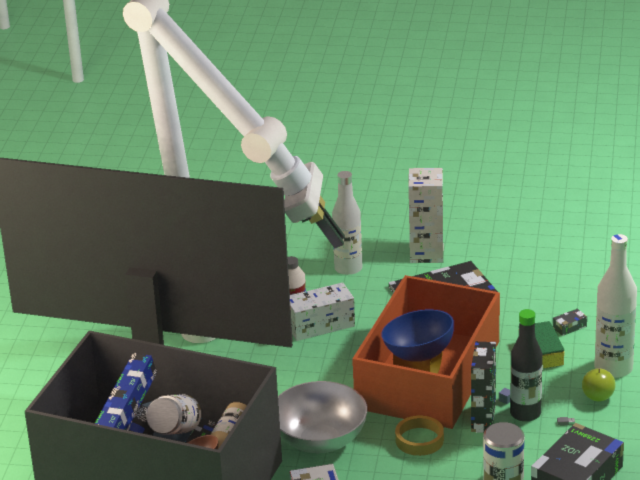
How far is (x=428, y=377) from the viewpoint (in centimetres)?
392.9

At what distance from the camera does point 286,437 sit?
12.738 ft

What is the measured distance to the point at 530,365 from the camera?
3.913 meters

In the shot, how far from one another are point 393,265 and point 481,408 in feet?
1.983

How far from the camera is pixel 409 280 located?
420.1 centimetres

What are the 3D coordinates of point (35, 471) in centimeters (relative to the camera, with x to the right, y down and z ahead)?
(-51.7, 42.1, 378.7)

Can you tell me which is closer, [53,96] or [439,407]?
[439,407]

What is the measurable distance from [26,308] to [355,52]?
1475mm

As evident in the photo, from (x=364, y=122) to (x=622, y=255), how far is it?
3.793 feet

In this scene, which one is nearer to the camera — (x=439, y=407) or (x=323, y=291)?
(x=439, y=407)

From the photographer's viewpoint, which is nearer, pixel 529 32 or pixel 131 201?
pixel 131 201

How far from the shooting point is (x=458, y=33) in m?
5.336

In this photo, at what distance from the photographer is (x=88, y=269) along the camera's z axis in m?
4.012

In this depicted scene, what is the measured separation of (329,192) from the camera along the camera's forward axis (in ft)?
15.461

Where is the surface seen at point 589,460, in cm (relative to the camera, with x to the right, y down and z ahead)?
(49.0, 40.1, 378.6)

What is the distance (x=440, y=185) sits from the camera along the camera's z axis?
4.349 metres

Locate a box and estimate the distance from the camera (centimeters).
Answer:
(426, 215), 439.0 centimeters

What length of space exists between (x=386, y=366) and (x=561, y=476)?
413 millimetres
